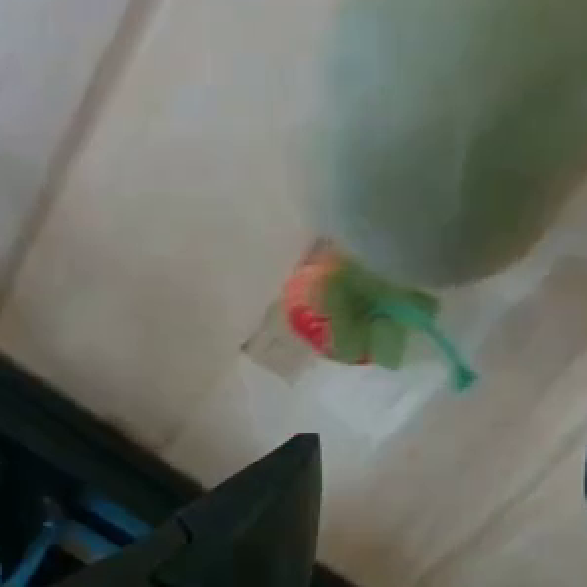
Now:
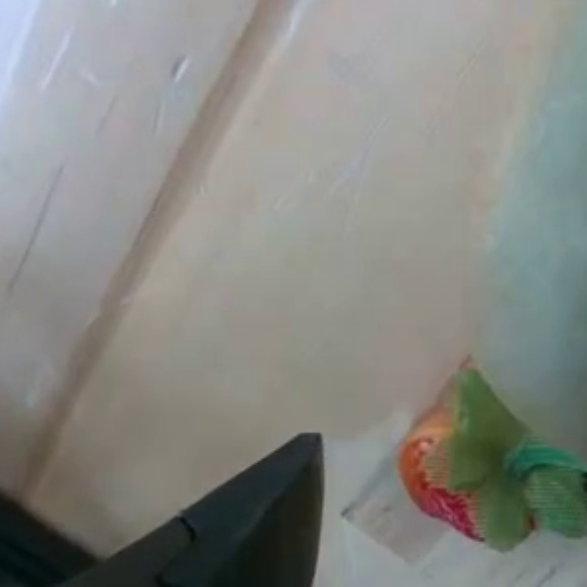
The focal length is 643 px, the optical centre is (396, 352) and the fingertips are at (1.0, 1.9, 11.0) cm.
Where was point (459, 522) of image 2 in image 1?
[324, 347]
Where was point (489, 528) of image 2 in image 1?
[342, 350]
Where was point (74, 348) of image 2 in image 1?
[25, 210]
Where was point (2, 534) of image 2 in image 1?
out of view
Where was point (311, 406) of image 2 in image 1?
[217, 261]
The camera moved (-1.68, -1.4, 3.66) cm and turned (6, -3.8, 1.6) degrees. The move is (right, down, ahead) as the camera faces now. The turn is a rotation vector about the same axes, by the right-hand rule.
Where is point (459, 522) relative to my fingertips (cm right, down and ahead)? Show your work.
Match in image 1: (324, 347)
Lens distortion: small
Without the rotation = (324, 347) rotated by (-6, 3.8, -1.6) degrees = (368, 416)
Parallax in y = 416 - 522 = -106 px
Pixels from centre = 416 - 352 = 64 px
Depth = (focal length * move down - pixels from centre * move ahead) / parallax = (643 * (-1.4) - 64 * 3.66) / (-106) = (-900.2 - 234.24) / (-106) = -1134.44 / (-106) = 10.7 cm
Right of the camera = (x - centre x) * depth / focal length = (459 - 396) * 10.7 / 643 = 1.0 cm
Down from the camera = (y - centre y) * depth / focal length = (522 - 352) * 10.7 / 643 = 2.8 cm
From the fingertips = (right, down, depth) - fingertips = (1.0, 2.8, 10.7) - (1.0, 1.9, 11.0) = (0.0, 0.9, -0.3) cm
Between the fingers? yes
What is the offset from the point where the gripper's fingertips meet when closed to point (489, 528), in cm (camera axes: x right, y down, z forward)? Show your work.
Match in image 1: (342, 350)
Lens distortion: small
Without the rotation = (342, 350) rotated by (-6, 3.8, -1.6) degrees = (386, 418)
Parallax in y = 418 - 528 = -110 px
Pixels from centre = 418 - 352 = 66 px
Depth = (focal length * move down - pixels from centre * move ahead) / parallax = (643 * (-1.4) - 66 * 3.66) / (-110) = (-900.2 - 241.56) / (-110) = -1141.76 / (-110) = 10.4 cm
Right of the camera = (x - centre x) * depth / focal length = (489 - 396) * 10.4 / 643 = 1.5 cm
Down from the camera = (y - centre y) * depth / focal length = (528 - 352) * 10.4 / 643 = 2.8 cm
From the fingertips = (right, down, depth) - fingertips = (1.5, 2.8, 10.4) - (1.0, 1.9, 11.0) = (0.5, 0.9, -0.6) cm
Between the fingers? yes
